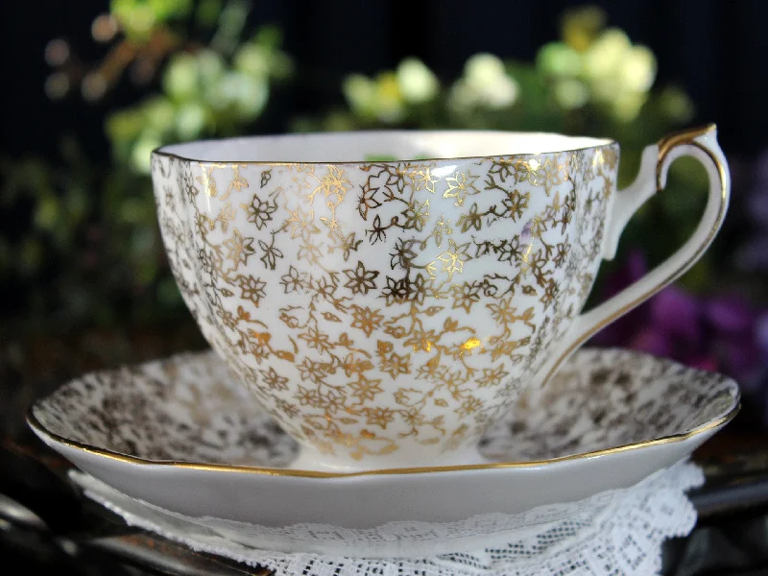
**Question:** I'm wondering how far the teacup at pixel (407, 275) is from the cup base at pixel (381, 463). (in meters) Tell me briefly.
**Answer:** Roughly 0.049 m.

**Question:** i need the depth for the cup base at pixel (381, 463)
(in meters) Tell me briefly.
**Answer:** 0.263 m, roughly.

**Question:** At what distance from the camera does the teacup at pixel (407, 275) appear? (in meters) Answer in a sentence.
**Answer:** That's 0.232 m.

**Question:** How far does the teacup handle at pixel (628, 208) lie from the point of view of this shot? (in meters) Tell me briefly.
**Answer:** Looks like 0.265 m.

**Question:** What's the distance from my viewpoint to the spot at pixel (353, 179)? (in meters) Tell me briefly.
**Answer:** 0.228 m.

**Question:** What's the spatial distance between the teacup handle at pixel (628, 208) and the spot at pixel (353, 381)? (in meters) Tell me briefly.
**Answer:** Estimated: 0.068 m.

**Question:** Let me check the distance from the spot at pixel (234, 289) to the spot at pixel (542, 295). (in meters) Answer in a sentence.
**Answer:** I get 0.058 m.

